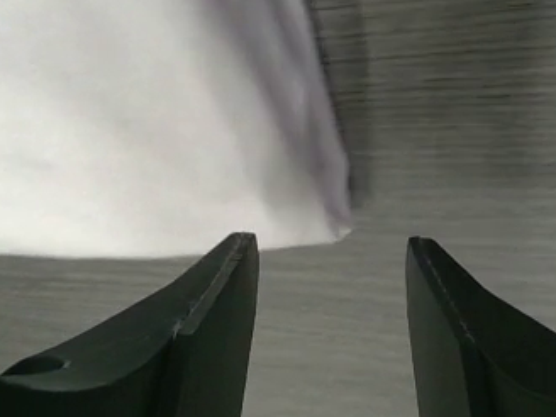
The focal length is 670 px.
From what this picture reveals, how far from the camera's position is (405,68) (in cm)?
15.2

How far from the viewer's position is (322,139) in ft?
0.55

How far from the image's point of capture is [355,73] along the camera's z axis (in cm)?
15.9

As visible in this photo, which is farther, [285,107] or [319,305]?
[319,305]

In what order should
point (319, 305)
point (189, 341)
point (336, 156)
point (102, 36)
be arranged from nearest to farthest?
point (189, 341) → point (102, 36) → point (336, 156) → point (319, 305)

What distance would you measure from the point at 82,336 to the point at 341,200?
0.09 m

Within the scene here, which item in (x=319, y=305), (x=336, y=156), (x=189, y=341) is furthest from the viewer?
(x=319, y=305)

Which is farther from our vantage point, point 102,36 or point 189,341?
point 102,36

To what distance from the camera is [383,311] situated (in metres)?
0.20

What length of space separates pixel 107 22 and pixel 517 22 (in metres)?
0.09

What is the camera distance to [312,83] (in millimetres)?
160

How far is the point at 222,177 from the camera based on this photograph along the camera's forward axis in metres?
0.16

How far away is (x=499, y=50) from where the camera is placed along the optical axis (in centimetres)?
14.0

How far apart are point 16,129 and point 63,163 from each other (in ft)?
0.04

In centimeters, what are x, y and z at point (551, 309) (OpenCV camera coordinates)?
(7.2, 2.7, 17.0)

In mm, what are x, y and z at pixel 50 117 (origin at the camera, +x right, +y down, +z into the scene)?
(-53, -22, 161)

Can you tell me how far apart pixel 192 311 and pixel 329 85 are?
0.271ft

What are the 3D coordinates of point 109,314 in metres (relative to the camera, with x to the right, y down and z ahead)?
(-0.061, 0.038, 0.252)

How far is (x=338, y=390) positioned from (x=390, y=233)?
0.07m

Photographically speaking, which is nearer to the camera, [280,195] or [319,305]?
[280,195]

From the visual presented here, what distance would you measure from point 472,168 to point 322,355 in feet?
0.29

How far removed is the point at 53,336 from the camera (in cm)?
27.6

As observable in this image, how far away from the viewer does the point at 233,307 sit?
4.67 inches
